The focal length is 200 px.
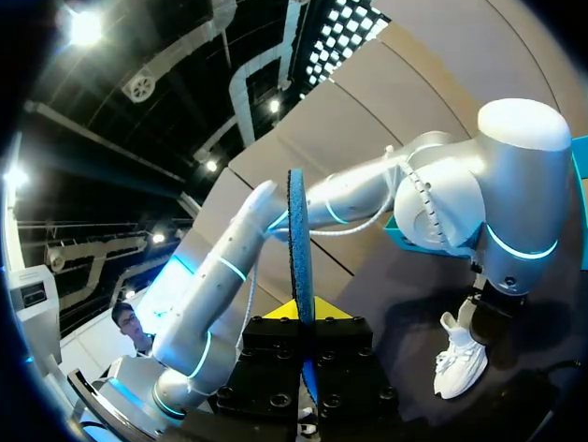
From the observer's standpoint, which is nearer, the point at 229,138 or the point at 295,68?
the point at 295,68

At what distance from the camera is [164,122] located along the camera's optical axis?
332.6 centimetres

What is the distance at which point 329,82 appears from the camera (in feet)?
5.593

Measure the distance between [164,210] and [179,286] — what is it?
15.818 ft

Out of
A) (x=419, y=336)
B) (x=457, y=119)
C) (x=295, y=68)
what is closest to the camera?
(x=419, y=336)

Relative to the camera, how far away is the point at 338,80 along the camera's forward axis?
1.668m

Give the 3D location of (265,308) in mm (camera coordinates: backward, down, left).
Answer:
(-1987, 949, 328)

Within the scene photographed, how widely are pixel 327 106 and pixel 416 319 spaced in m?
1.988

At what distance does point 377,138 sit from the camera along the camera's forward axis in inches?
71.07

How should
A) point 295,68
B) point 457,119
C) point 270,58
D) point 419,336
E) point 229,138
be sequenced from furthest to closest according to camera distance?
point 229,138
point 295,68
point 270,58
point 457,119
point 419,336

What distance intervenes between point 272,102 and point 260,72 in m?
1.067

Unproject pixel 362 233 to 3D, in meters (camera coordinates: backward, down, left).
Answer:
(-1.903, 0.126, -0.687)

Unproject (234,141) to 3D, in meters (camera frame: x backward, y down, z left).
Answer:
(-5.331, -2.334, 1.799)

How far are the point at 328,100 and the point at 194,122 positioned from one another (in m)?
4.030

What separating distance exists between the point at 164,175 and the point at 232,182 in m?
4.554

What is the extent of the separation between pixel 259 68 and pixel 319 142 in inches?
145.07

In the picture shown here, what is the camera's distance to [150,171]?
13.503ft

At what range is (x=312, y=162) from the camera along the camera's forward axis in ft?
6.251

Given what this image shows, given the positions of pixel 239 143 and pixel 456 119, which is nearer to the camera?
pixel 456 119

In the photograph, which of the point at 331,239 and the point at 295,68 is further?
the point at 295,68

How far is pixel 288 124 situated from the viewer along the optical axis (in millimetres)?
1840

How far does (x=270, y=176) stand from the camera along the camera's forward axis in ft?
5.749

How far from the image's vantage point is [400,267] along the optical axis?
70.6cm
